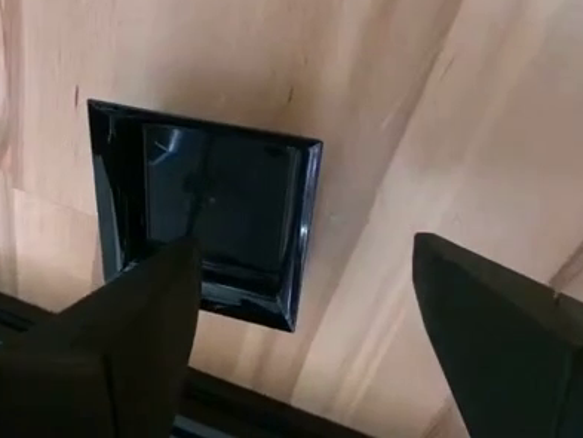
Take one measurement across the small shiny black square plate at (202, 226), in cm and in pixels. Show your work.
Physical span: about 6.1 cm
Edge pixels: (96, 199), (307, 236)
Apparent span = sqrt((307 - 96)^2 + (236 - 199)^2) = 214 px
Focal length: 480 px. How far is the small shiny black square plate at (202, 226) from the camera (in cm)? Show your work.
Depth = focal length * physical span / apparent span = 480 * 6.1 / 214 = 13.7 cm
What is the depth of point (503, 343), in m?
0.07
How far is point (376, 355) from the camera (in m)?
0.16
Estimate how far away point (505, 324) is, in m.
0.07
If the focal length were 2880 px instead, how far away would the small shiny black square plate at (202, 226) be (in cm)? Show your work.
Depth = focal length * physical span / apparent span = 2880 * 6.1 / 214 = 82.1 cm
